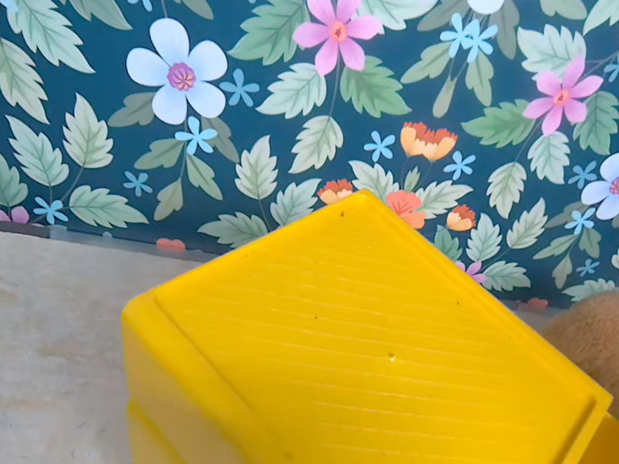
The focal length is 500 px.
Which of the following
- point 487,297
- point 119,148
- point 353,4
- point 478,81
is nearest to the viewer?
point 487,297

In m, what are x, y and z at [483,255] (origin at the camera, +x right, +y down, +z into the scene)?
(0.229, 0.030, 0.642)

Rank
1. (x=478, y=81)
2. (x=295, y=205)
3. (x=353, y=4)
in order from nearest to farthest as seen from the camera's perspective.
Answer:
(x=353, y=4), (x=478, y=81), (x=295, y=205)

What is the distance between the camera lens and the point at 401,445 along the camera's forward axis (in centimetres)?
21.8

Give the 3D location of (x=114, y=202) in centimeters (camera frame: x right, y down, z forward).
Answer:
(-20.7, -2.4, 57.9)

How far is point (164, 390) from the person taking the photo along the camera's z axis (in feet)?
0.76

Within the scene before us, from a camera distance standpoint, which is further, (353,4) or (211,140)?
(211,140)

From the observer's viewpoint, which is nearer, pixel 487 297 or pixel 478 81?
pixel 487 297

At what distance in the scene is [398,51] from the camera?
494 mm

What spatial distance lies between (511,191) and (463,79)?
15.0 cm

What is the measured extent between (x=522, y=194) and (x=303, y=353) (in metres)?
0.44

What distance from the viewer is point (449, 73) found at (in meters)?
0.51

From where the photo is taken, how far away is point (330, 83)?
0.51 metres

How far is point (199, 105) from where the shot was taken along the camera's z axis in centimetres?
52.1

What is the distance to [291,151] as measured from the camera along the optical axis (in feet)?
1.81

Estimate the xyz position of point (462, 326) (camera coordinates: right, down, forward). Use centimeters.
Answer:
(9.0, 5.2, 28.3)

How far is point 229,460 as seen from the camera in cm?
21.0

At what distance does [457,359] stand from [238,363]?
0.12 meters

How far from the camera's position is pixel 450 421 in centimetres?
23.3

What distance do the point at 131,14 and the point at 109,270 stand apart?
0.748 ft

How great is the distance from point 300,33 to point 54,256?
32.1 cm

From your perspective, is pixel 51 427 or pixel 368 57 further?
pixel 368 57

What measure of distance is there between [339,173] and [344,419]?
0.37 m
